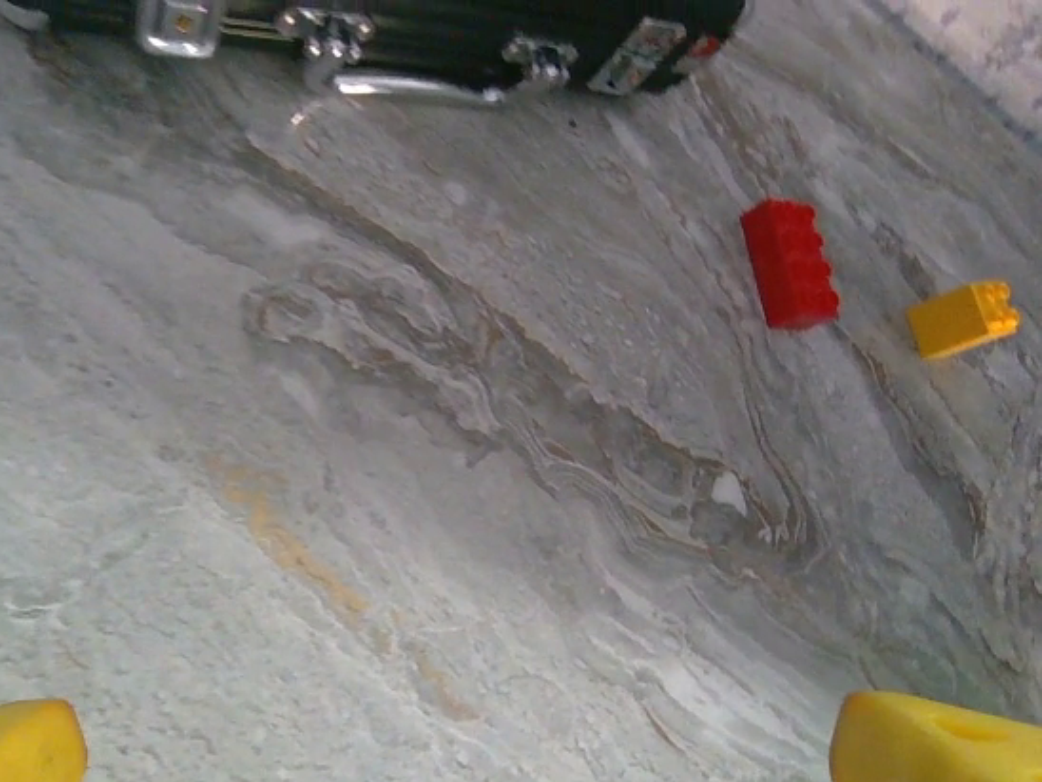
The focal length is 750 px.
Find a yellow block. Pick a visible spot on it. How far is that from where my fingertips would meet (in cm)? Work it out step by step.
Where the fingertips would meet: pixel (453, 738), depth ≈ 9.3 cm
Yellow block: pixel (964, 316), depth ≈ 41.8 cm
Forward = object depth - fingertip depth = 41.8 - 9.3 = 32.5 cm
Right of the fingertips ≈ 29.5 cm
Down from the fingertips ≈ -11.5 cm
Total distance = sqrt(forward^2 + right^2 + down^2) = sqrt(32.5^2 + 29.5^2 + (-11.5)^2) = 45.4 cm
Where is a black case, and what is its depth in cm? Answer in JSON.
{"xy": [398, 29], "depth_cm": 27.0}
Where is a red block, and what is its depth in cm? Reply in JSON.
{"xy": [790, 263], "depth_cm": 37.1}
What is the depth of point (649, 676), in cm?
29.3
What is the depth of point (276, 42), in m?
0.261
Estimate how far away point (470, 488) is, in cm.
27.8
